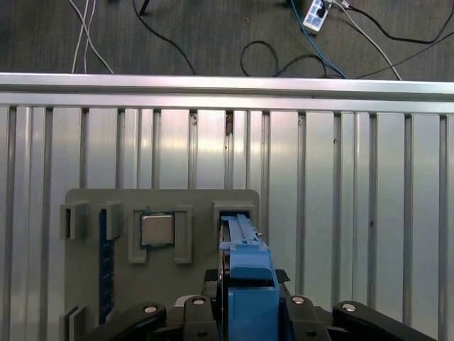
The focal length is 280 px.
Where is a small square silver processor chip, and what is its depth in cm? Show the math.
Location: (157, 230)
Endpoints: (157, 213), (157, 246)
Span in pixels = 246 − 213 = 33 px
True span ≈ 3.4 cm
Distance = focal length × true span ÷ span in pixels = 280 × 3.4 ÷ 33 = 28.8 cm
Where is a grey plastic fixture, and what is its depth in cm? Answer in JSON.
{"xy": [84, 196], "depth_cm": 29.9}
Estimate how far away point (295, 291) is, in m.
0.308
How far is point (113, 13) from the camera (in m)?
1.165
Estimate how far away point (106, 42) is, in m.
1.164
